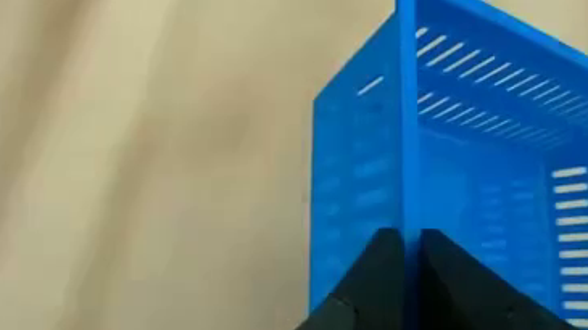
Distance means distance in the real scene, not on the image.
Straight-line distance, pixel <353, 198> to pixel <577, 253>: 120 mm.
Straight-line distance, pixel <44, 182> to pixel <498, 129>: 198 mm.
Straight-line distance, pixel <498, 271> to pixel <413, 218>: 106 mm.
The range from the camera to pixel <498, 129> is 194 mm.
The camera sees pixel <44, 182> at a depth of 247 mm.
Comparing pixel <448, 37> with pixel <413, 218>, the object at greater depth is pixel <448, 37>.
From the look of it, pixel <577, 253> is 197 mm from the camera.
